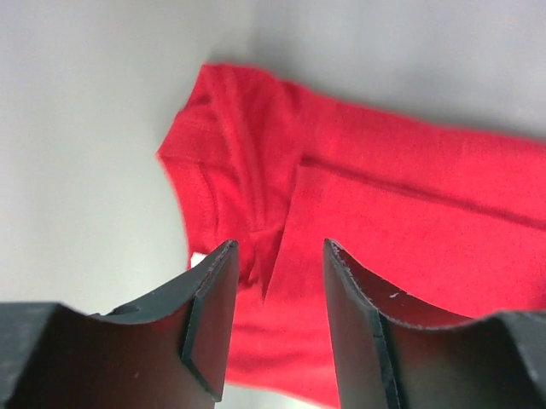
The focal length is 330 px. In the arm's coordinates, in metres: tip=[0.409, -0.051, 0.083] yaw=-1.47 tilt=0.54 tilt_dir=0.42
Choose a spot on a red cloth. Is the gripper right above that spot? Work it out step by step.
Red cloth: pixel (277, 166)
Spot straight below the gripper: (297, 205)
Error right in the image ~ -0.012 m
Error up in the image ~ 0.023 m
Image right, in the arm's axes = (cos(yaw), sin(yaw)) = (cos(-1.47), sin(-1.47)) = (0.101, -0.995)
Image up, in the arm's axes = (-sin(yaw), cos(yaw)) = (0.995, 0.101)
Move = error right * image right + error up * image up = -0.012 * (0.101, -0.995) + 0.023 * (0.995, 0.101) = (0.022, 0.014) m
Target = tip + move = (0.409, -0.051) + (0.022, 0.014) = (0.431, -0.037) m
Distance to move = sqrt(0.022**2 + 0.014**2) = 0.026 m
Lined up (within 0.02 m)? 0.026 >= 0.02, so no
